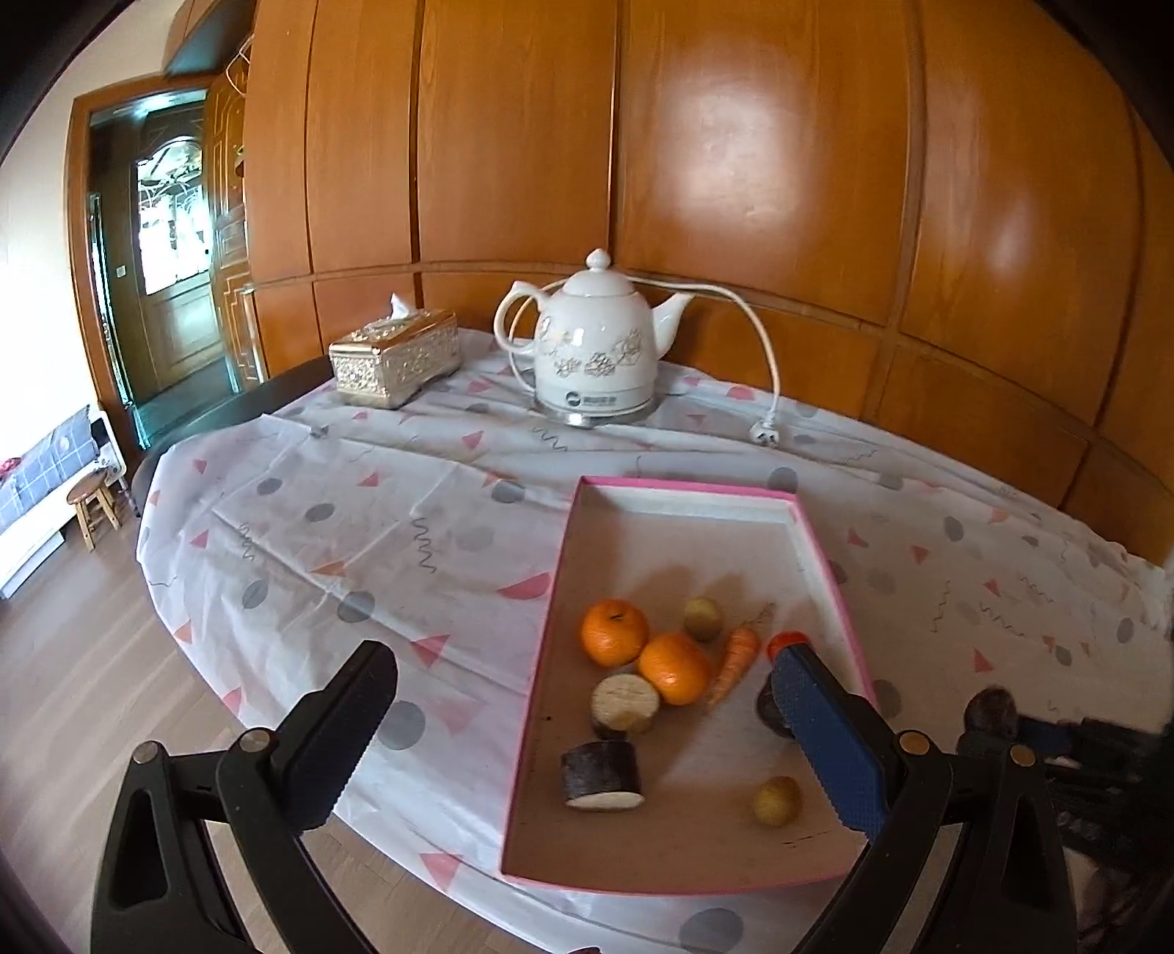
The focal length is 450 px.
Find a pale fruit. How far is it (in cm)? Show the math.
Pixel: (703, 614)
Edge pixels: (703, 596), (703, 642)
Span in pixels = 642 - 596 = 46 px
Physical span ≈ 2.8 cm
Depth = focal length * physical span / span in pixels = 450 * 2.8 / 46 = 27.4 cm
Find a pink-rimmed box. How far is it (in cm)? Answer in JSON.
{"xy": [654, 544], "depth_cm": 34.3}
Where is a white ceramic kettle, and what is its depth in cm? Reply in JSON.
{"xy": [596, 346], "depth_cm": 45.9}
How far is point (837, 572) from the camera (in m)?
0.322
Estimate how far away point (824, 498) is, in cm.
39.9
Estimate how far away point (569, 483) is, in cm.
40.8
